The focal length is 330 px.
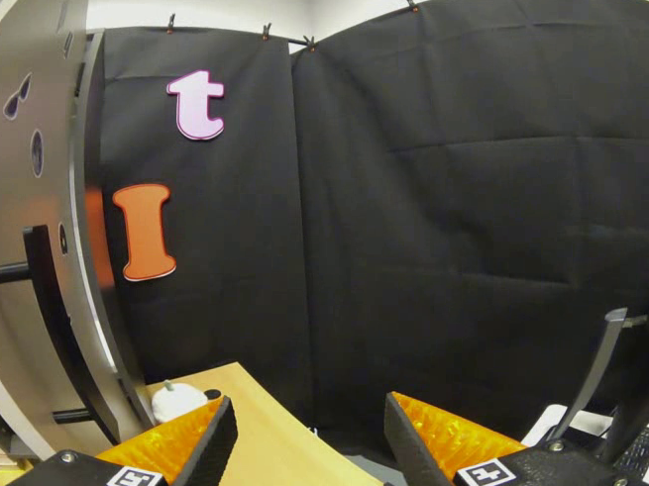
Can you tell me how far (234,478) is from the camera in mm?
486

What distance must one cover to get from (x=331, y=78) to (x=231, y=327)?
1196 millimetres

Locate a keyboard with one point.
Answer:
[635, 452]

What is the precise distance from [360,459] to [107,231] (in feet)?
5.238

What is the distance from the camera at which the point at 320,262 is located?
4.099ft

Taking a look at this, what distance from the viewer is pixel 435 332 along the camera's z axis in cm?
84.9

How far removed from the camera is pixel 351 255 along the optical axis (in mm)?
1118

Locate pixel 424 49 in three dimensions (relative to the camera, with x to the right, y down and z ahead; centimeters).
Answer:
(32.9, -70.1, 79.4)

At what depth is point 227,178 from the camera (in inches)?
42.99

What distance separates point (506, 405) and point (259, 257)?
1.025 meters

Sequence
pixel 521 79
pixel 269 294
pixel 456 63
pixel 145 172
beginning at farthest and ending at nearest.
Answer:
pixel 269 294
pixel 145 172
pixel 456 63
pixel 521 79

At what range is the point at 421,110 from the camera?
2.765 ft

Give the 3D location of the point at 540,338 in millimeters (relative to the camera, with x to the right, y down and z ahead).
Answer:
(527, 250, 600)

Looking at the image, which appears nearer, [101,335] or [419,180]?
[101,335]

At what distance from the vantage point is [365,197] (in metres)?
1.054

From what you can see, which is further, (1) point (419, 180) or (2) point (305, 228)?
(2) point (305, 228)

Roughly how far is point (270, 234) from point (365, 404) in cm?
85.8

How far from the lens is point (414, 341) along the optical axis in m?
0.908
